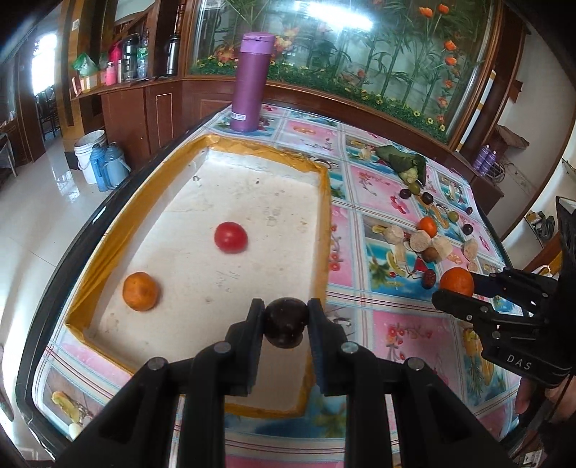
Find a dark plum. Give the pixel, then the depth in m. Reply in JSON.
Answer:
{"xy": [286, 321], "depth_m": 0.106}

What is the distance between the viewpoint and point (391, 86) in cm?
95.1

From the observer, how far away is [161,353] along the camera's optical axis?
141mm

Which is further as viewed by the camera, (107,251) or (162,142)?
(162,142)

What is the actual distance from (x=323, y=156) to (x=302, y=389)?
0.391m

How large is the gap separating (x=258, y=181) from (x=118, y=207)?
0.632 feet

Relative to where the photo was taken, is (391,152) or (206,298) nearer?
(206,298)

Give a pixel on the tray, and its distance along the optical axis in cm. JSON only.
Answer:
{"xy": [325, 223], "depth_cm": 22.2}

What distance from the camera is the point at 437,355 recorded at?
7.21 inches

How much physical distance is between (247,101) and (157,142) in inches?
46.67

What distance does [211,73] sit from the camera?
95.3 centimetres

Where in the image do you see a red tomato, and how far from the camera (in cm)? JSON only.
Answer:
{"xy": [230, 237], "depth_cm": 20.1}

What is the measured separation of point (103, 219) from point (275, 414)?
273 mm

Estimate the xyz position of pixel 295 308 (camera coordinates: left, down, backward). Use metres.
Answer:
(-0.005, 0.031, -0.110)

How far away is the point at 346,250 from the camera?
0.254 metres

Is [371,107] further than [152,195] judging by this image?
Yes

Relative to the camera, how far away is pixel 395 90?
0.962 metres

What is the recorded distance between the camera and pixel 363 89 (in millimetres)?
985

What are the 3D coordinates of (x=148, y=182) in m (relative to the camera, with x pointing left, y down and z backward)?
(0.140, -0.068, -0.189)

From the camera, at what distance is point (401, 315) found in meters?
0.210
